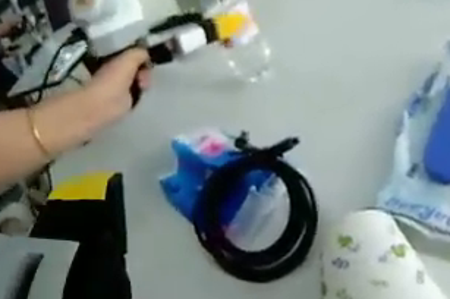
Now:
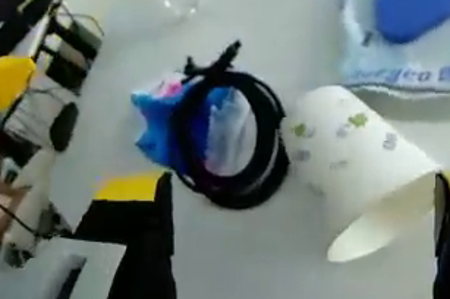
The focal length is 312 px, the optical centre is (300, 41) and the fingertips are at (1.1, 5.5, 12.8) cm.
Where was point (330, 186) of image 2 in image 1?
out of view
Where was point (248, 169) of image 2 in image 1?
[267, 250]
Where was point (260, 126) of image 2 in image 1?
[291, 219]
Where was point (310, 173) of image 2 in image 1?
[344, 281]
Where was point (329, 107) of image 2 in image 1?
[378, 231]
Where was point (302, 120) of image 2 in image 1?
[349, 234]
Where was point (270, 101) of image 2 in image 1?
[307, 199]
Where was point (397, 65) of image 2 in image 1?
[433, 203]
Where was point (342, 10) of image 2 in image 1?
[397, 136]
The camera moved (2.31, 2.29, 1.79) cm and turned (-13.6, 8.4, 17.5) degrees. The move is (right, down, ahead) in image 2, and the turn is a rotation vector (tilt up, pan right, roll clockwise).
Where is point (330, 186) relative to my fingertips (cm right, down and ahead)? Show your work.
Match in image 1: out of view, so can't triangulate
Depth ≈ 12.3 cm
Right of the camera ≈ 1.3 cm
Down from the camera ≈ 6.3 cm
Offset = (right, down, depth) − fingertips = (1.3, 6.3, 12.3) − (1.1, 5.5, 12.8) = (0.2, 0.8, -0.5) cm
Between the fingers? yes
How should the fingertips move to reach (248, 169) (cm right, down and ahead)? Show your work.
Match in image 1: (267, 250)
Lens distortion: too large to triangulate
Depth ≈ 20.2 cm
Right of the camera ≈ -3.7 cm
Down from the camera ≈ 8.9 cm
Offset = (right, down, depth) − fingertips = (-3.7, 8.9, 20.2) − (1.1, 5.5, 12.8) = (-4.8, 3.4, 7.4) cm
Between the fingers? no
